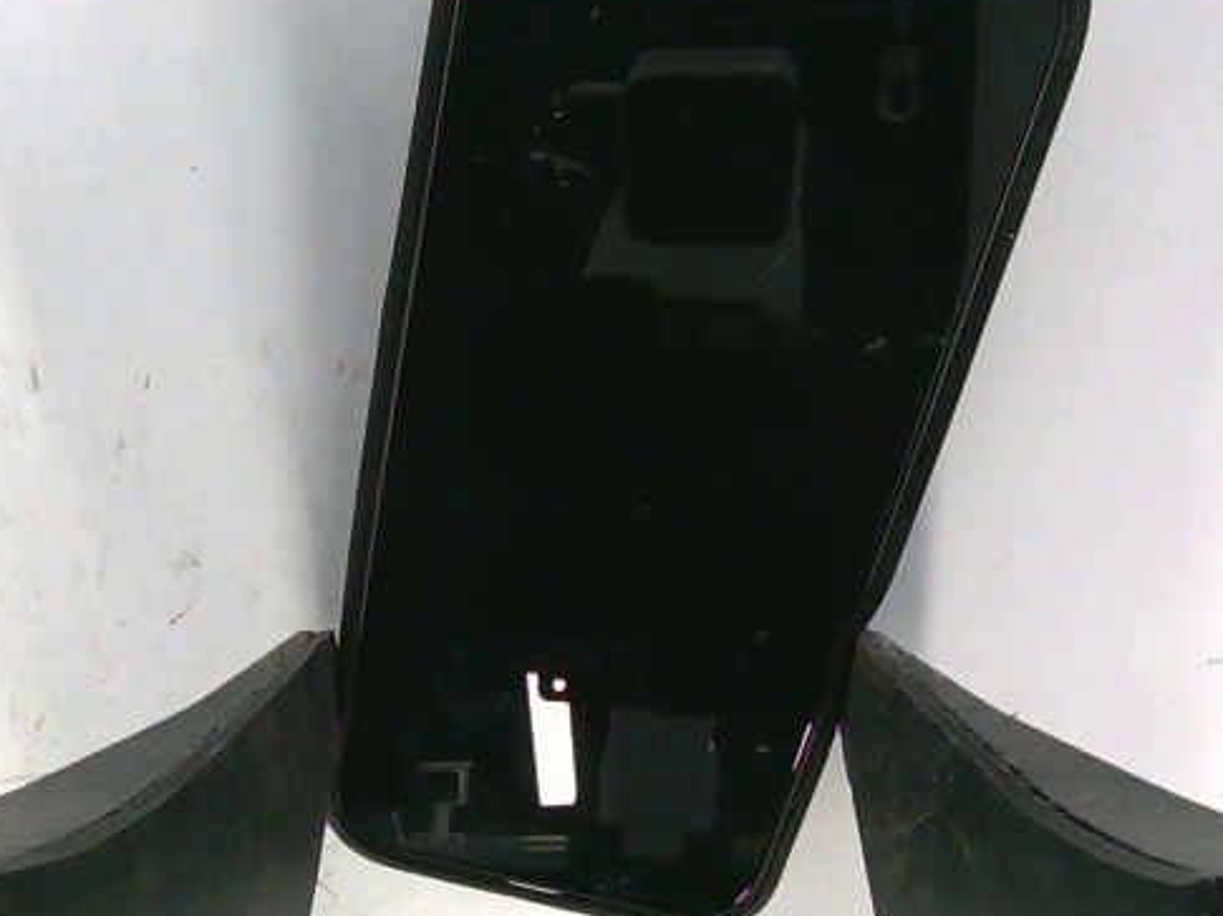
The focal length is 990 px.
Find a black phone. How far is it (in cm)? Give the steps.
Location: (727, 157)
Edge pixels: (381, 348), (939, 439)
Size in the image = sqrt((939 - 381)^2 + (439 - 348)^2) = 565 px
True size ≈ 7.9 cm
Depth = focal length * true size / size in the image = 990 * 7.9 / 565 = 13.8 cm
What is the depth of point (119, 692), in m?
0.163
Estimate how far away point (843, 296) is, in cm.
13.1
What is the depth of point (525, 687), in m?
0.153
